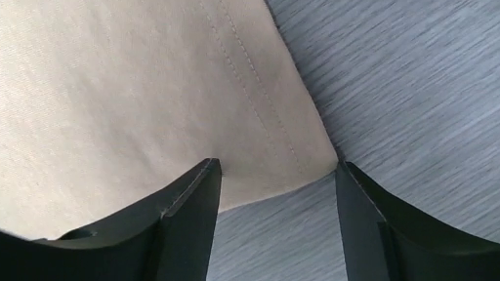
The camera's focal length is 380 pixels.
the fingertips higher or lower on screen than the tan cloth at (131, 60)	Lower.
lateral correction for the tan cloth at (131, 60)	Left.
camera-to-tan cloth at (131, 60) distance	15cm.
